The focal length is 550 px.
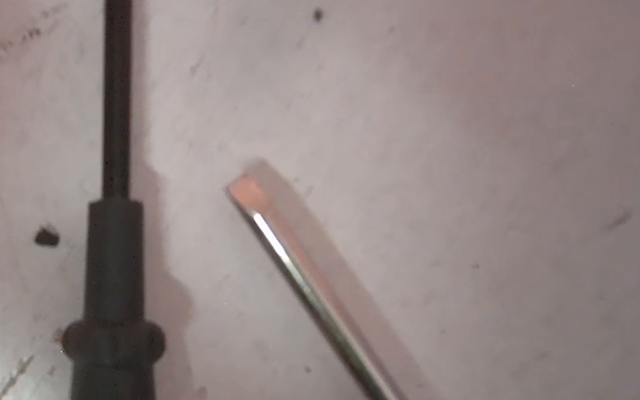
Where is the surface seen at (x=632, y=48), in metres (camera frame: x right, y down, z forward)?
(0.042, -0.019, 0.109)

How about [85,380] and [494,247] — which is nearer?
[85,380]

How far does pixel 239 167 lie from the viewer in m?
0.094

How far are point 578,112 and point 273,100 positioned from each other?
1.77 inches

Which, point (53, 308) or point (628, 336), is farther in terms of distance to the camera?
point (628, 336)

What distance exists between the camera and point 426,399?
0.326 feet

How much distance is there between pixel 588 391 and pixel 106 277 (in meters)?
0.078

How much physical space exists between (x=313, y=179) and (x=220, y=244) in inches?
0.69

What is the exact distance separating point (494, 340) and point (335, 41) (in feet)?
0.167

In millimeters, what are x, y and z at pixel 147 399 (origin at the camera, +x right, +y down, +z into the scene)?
(-24, 27, 76)

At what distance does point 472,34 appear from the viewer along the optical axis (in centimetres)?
10.3

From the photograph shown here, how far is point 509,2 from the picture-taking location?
105 millimetres

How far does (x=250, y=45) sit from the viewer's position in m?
0.095

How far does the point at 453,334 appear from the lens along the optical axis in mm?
101

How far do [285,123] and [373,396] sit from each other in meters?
0.044

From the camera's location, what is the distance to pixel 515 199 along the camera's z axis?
0.104 meters

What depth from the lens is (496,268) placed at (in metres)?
0.103

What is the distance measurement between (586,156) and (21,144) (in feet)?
0.288

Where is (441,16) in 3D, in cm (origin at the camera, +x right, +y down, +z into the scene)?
(1.6, -2.5, 10.2)

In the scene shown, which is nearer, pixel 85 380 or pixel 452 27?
pixel 85 380

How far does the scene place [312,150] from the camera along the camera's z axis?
9.7 cm
